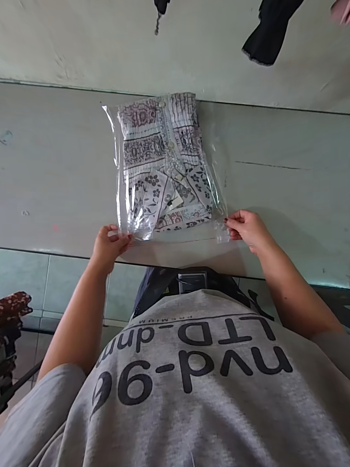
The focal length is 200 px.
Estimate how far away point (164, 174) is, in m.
0.476
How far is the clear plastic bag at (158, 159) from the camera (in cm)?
50.6
